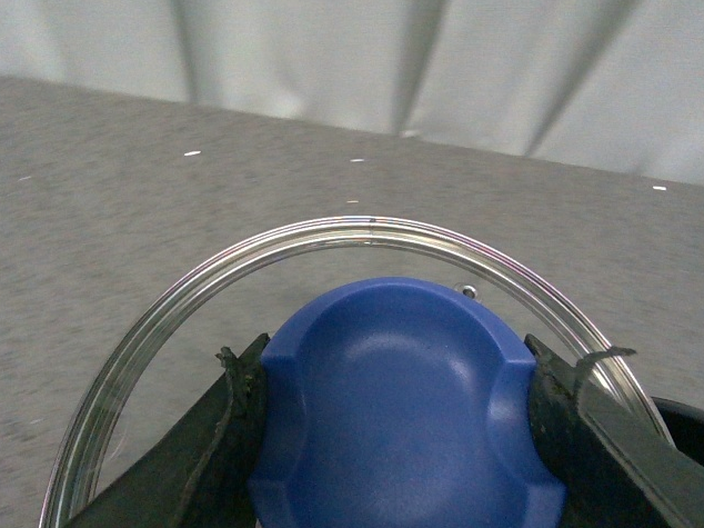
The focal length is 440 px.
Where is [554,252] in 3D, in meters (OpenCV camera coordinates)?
(0.158, -0.009, 0.345)

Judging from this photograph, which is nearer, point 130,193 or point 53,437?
point 53,437

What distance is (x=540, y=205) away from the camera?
378mm

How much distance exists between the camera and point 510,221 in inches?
14.15

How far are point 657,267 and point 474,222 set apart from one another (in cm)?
15.2

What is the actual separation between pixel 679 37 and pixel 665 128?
0.292 ft

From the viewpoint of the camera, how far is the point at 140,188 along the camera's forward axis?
13.00 inches

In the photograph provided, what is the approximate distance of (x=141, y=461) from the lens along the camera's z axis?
64 millimetres

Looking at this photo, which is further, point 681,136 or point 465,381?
point 681,136

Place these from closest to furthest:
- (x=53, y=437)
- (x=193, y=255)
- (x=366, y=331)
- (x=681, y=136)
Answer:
1. (x=366, y=331)
2. (x=53, y=437)
3. (x=193, y=255)
4. (x=681, y=136)

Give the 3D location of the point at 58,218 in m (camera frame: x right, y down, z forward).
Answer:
(-0.203, -0.031, 0.304)

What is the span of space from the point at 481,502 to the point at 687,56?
38.2cm

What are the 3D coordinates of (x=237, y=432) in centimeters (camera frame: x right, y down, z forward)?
(-1.9, 2.8, 7.3)

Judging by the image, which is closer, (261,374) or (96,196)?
(261,374)

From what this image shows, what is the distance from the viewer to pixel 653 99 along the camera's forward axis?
354 millimetres

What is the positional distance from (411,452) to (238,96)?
14.89 inches

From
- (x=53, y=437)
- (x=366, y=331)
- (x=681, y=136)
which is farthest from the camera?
(x=681, y=136)

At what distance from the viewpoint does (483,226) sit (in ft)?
1.16

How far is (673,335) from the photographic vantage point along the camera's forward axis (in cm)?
31.1

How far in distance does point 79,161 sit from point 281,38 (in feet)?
0.60

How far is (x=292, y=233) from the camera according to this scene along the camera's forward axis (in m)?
0.15

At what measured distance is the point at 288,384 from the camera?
0.08 meters

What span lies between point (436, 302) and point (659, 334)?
296 millimetres
